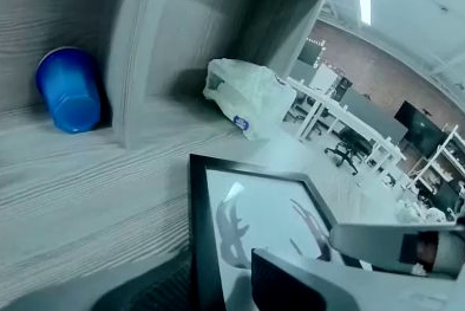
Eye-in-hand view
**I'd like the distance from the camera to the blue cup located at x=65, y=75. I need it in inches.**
Roughly 5.0 in.

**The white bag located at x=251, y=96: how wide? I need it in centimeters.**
My estimate is 9.2 cm.

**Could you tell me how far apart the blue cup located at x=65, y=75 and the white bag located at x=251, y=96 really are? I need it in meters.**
About 0.225 m apart.

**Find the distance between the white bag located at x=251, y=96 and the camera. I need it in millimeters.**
The camera is 243 mm from the white bag located at x=251, y=96.

